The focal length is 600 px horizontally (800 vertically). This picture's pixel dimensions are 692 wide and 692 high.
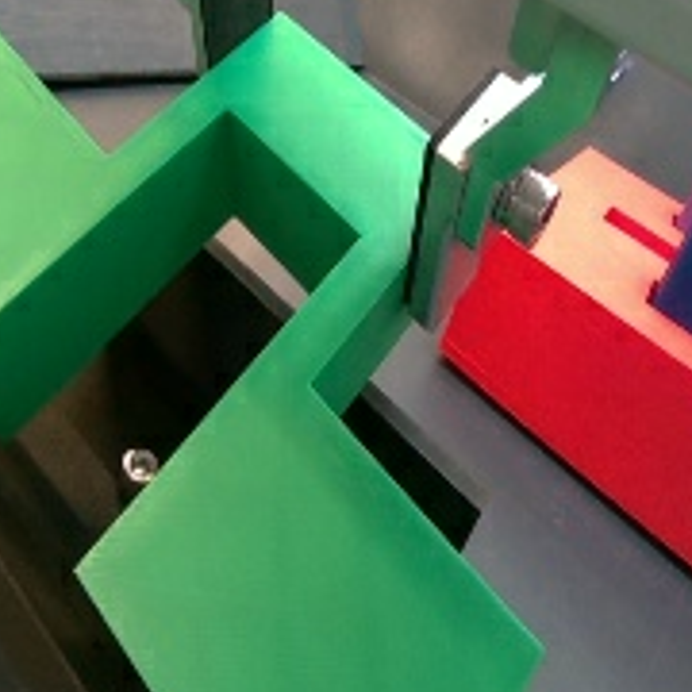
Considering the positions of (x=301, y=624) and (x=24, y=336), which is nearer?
(x=301, y=624)

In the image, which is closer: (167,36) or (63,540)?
(63,540)

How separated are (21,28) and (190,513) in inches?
10.64

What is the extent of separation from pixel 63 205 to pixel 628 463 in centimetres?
21.4

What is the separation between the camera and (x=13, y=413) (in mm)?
131

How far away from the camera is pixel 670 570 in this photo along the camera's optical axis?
238 mm

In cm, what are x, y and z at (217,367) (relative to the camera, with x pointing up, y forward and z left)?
(-0.4, 16.7, 3.6)

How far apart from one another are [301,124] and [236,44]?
2.9 centimetres

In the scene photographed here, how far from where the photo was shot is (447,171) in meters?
0.107

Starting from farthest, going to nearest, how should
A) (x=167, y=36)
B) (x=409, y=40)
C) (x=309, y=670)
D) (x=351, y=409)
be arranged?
(x=409, y=40)
(x=167, y=36)
(x=351, y=409)
(x=309, y=670)

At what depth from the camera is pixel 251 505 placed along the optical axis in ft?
0.344

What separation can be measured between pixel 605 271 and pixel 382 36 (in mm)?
373

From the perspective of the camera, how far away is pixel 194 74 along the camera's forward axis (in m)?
0.388

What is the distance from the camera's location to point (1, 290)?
116mm

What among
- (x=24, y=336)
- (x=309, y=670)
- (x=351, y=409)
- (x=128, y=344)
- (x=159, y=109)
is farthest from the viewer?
(x=159, y=109)

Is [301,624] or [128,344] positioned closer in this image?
[301,624]

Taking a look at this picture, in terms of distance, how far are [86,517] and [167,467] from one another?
0.171 ft

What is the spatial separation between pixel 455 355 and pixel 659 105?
0.323 m

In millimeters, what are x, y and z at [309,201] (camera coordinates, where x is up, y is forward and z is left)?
(25, 137, 9)

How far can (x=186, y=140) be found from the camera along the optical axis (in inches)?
5.40

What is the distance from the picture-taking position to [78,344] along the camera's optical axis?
0.138 meters

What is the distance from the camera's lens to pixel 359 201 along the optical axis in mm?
135

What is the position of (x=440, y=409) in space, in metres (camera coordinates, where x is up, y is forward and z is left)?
(-0.019, 0.250, -0.038)
